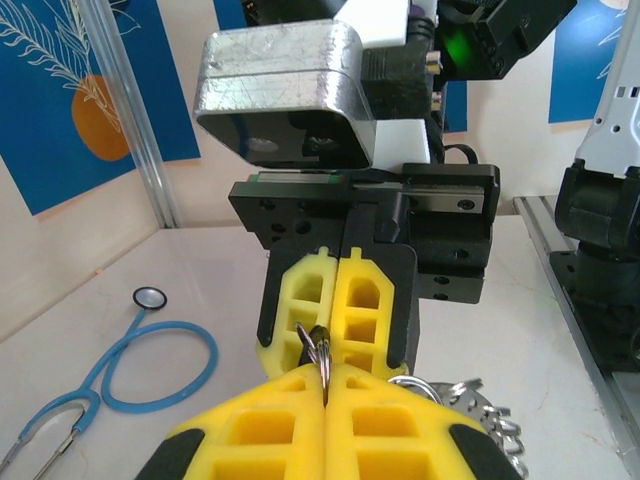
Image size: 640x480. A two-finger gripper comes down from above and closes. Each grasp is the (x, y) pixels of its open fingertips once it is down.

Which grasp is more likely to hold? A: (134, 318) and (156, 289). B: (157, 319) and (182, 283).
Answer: A

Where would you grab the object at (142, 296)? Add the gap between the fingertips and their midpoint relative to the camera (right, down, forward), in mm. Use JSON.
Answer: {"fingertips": [[136, 321], [160, 286]], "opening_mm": 87, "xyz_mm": [-243, 90, 555]}

